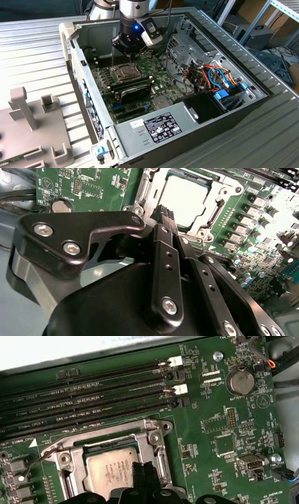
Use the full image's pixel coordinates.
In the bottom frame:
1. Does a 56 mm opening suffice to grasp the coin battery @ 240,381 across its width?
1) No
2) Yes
2) Yes
